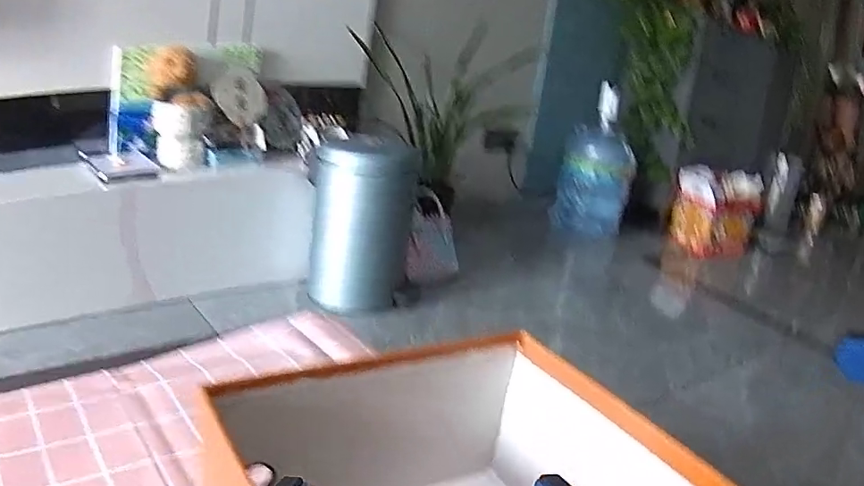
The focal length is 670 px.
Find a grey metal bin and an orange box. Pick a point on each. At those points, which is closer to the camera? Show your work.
Grey metal bin: pixel (364, 177), depth ~ 149.3 cm
Orange box: pixel (399, 435), depth ~ 39.4 cm
Comparison: 39.4 < 149.3
Answer: orange box
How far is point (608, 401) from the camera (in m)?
0.37
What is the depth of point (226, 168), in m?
1.53
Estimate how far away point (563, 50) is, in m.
2.29
